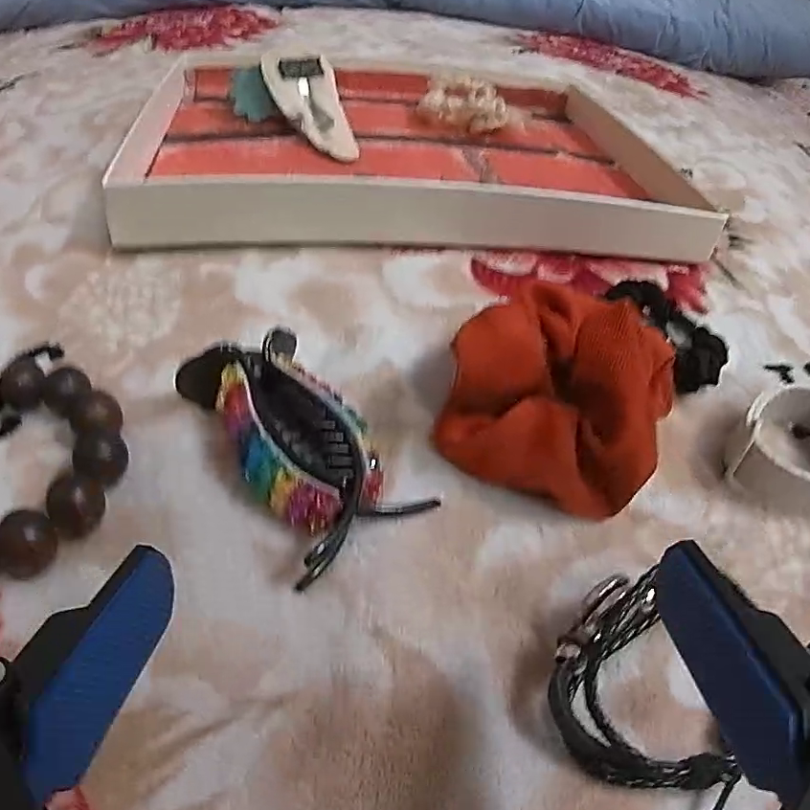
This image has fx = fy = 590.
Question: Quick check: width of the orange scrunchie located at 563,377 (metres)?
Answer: 0.063 meters

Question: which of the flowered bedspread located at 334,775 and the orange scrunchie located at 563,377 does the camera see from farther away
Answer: the orange scrunchie

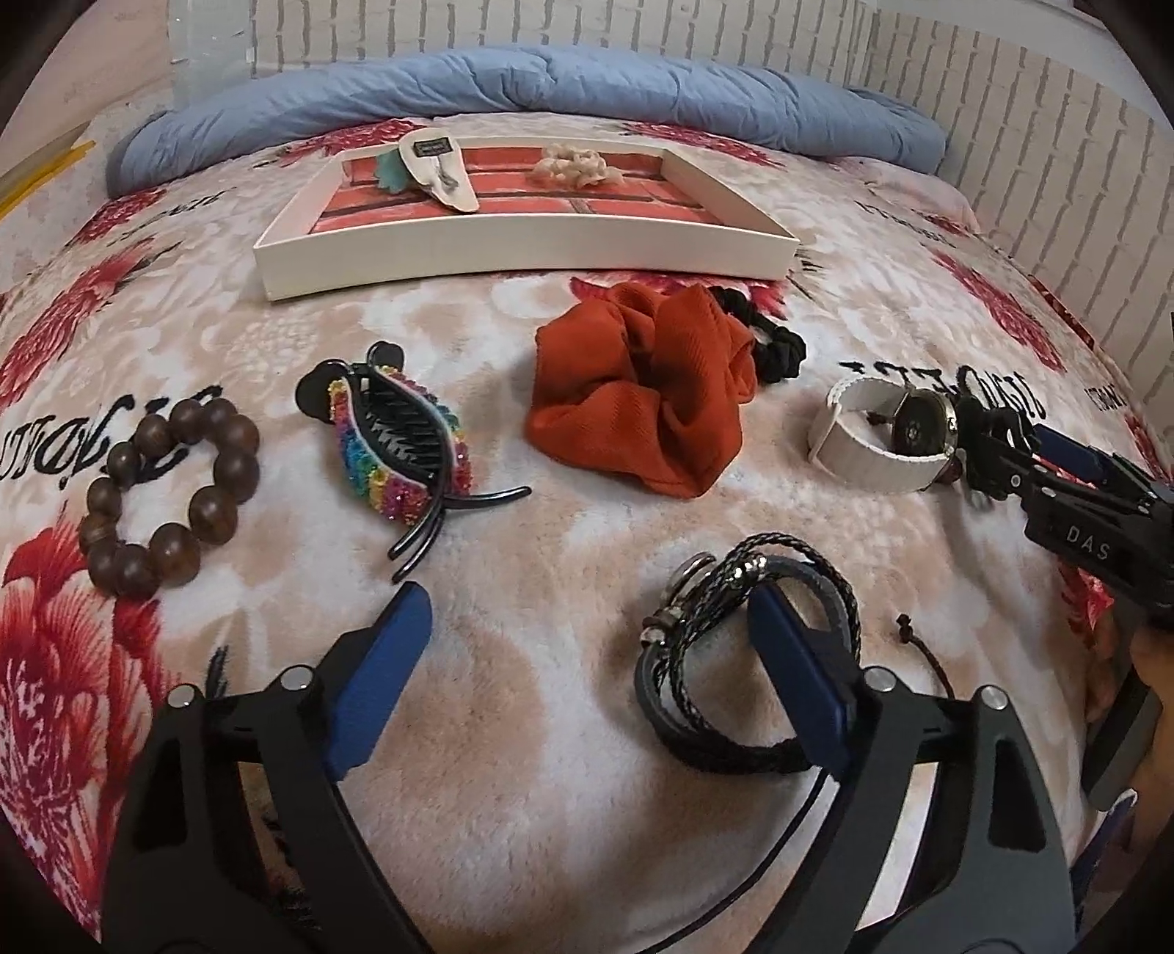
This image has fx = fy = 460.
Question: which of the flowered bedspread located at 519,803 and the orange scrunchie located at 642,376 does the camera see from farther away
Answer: the orange scrunchie

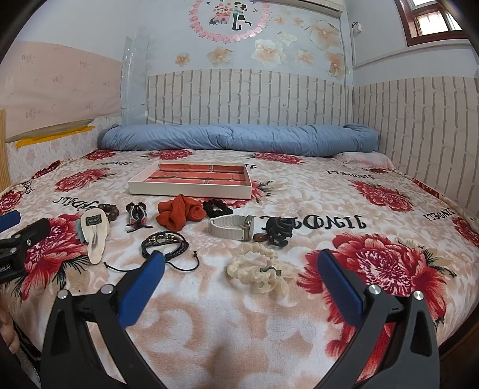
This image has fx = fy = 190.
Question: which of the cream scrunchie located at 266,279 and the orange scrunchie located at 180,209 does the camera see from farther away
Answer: the orange scrunchie

